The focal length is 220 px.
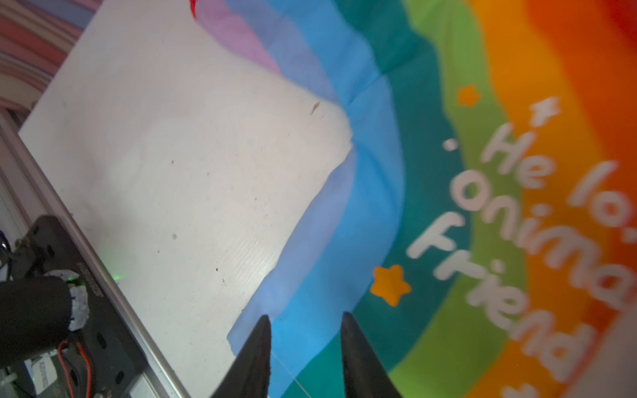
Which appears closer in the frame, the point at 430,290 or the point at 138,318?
the point at 430,290

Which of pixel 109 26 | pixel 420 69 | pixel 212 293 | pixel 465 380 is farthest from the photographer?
pixel 109 26

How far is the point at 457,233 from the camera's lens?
136 mm

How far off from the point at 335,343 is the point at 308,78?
7.27 inches

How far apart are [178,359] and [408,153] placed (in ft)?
0.757

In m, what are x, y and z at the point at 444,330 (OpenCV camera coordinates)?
(0.079, 0.072, 0.131)

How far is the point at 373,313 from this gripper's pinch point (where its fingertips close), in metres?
0.064

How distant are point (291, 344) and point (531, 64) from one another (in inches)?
9.11

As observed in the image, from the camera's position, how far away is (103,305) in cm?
20.2

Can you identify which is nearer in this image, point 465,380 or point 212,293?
point 465,380

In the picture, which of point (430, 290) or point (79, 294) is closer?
point (430, 290)

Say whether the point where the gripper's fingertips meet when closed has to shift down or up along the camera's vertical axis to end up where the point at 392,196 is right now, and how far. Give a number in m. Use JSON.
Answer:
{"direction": "up", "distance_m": 0.052}

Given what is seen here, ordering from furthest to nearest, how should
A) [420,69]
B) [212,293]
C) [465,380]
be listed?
[212,293], [420,69], [465,380]

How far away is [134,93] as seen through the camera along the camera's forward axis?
23.8 cm

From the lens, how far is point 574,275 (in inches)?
4.73

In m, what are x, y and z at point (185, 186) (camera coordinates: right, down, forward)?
(-0.114, -0.011, 0.203)

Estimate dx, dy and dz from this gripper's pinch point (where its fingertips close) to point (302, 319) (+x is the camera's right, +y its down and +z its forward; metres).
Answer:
(-0.007, 0.028, 0.061)

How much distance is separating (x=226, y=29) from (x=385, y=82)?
166 millimetres

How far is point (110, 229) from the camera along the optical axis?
22.0cm

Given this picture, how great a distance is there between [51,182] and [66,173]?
0.083ft

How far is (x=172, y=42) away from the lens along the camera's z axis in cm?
23.3

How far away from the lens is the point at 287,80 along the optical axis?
0.188 meters

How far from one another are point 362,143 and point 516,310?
127mm

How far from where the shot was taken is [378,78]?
153mm

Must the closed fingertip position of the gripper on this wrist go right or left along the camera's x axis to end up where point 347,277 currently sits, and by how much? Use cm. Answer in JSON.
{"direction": "right", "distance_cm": 2.3}

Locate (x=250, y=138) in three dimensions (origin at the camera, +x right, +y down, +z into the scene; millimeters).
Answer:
(-52, -48, 192)

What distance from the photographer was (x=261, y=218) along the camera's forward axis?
179mm
